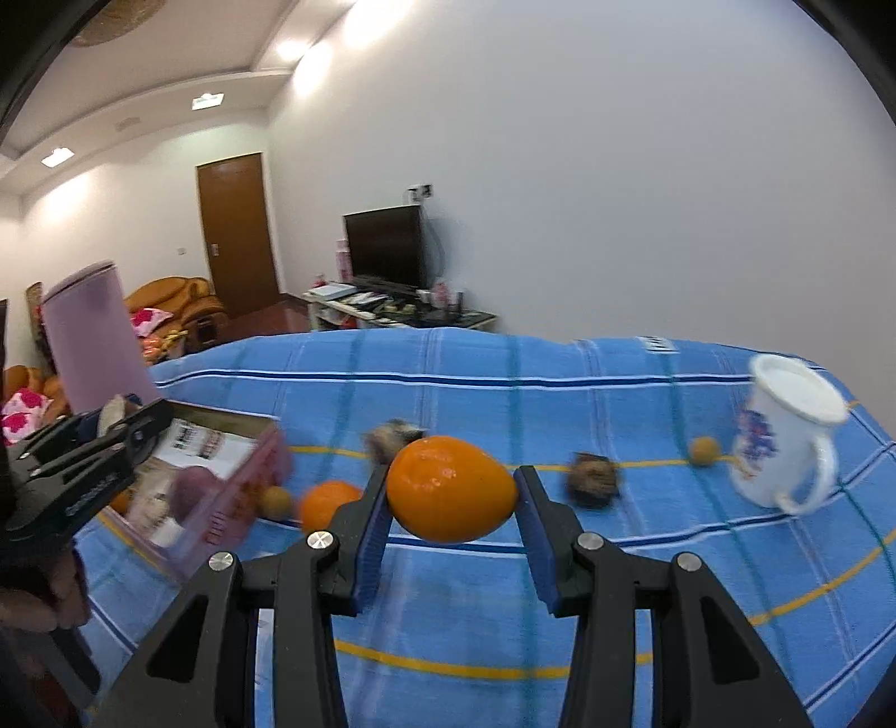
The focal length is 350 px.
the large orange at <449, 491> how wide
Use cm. 4.0 centimeters.
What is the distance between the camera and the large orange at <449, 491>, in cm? 9.6 centimeters.
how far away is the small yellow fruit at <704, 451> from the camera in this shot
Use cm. 22.8 centimeters.
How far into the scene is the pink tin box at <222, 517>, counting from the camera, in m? 0.183 meters.
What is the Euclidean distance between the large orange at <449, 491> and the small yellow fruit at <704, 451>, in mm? 251 millimeters.
